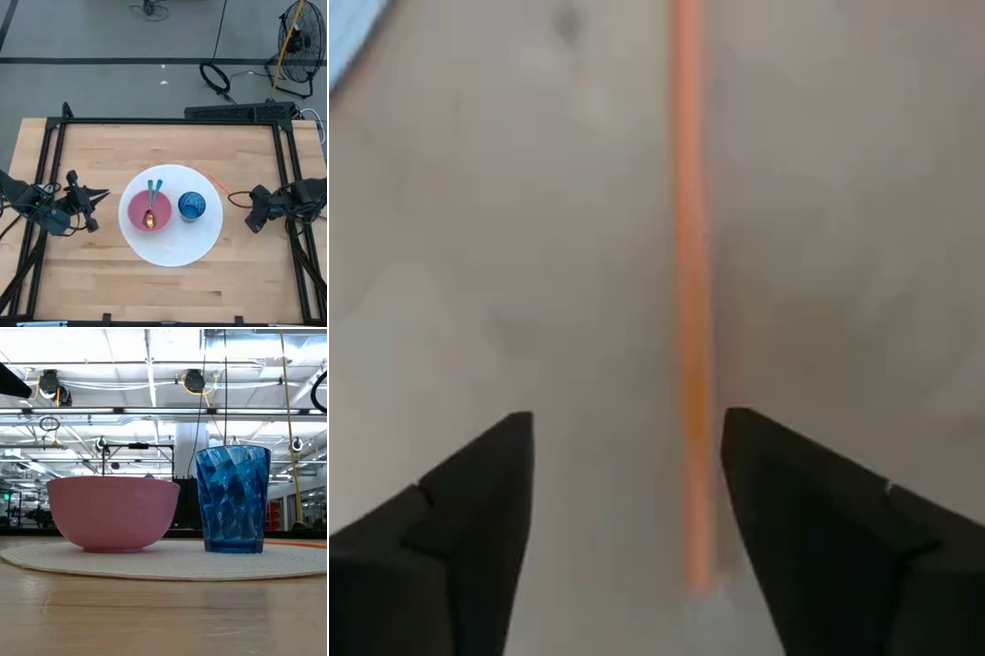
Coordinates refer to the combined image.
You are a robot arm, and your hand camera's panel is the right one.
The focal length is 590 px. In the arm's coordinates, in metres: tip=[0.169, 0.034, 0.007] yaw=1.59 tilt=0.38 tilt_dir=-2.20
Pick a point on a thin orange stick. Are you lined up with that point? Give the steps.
Thin orange stick: at (688, 274)
Spot straight below the gripper: (644, 408)
Offset right in the picture ~ 0.009 m
Offset up in the picture ~ 0.028 m
Picture right, in the arm's axes = (cos(yaw), sin(yaw)) = (cos(1.59), sin(1.59)) = (-0.019, 1.000)
Picture up, in the arm's axes = (-sin(yaw), cos(yaw)) = (-1.000, -0.019)
Move = offset right * picture right + offset up * picture up = 0.009 * (-0.019, 1.000) + 0.028 * (-1.000, -0.019) = (-0.028, 0.008) m
Target = tip + move = (0.169, 0.034) + (-0.028, 0.008) = (0.141, 0.042) m
Distance to move = sqrt((-0.028)**2 + 0.008**2) = 0.029 m
Lined up (within 0.02 m)? 0.029 >= 0.02, so no
